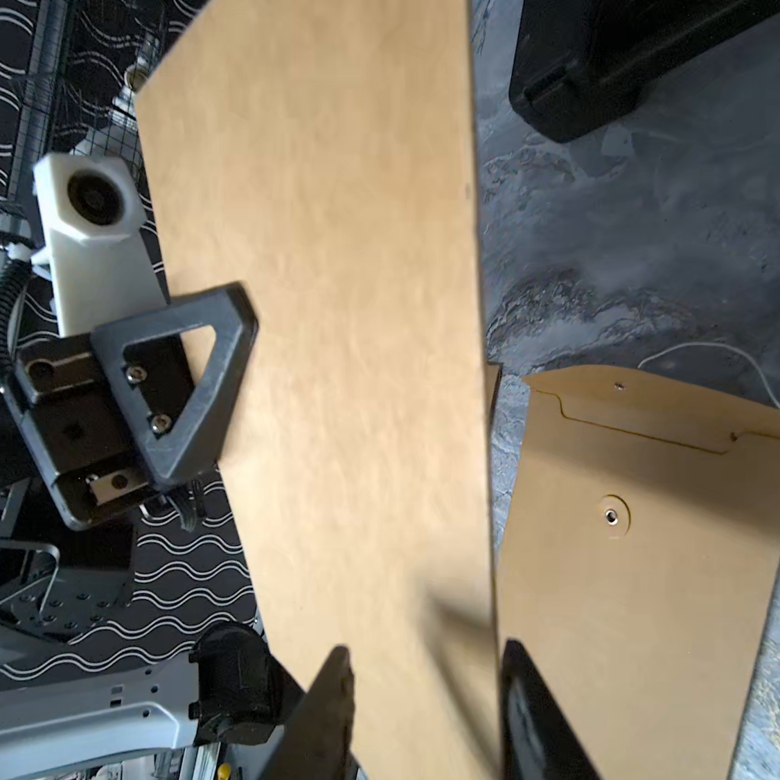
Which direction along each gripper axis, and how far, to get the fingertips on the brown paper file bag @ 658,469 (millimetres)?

Right by 131 millimetres, down by 62 millimetres, forward by 163 millimetres.

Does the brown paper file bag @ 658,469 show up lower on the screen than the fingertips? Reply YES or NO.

NO.

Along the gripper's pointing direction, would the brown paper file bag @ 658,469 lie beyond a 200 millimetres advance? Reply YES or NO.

NO.

